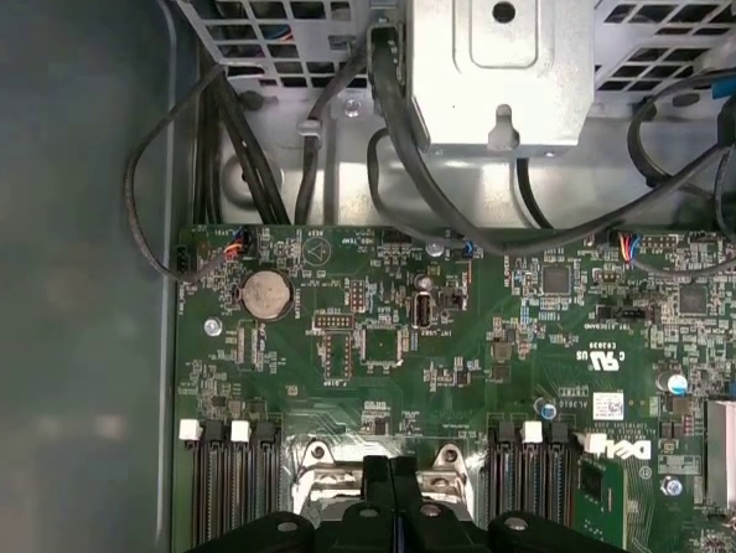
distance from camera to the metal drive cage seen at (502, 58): 13.1 cm.
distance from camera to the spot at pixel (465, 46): 13.1 cm.
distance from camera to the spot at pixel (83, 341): 14.8 cm.
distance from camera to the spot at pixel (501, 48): 13.1 cm.
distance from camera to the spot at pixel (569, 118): 13.0 cm.
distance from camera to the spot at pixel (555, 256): 21.0 cm.
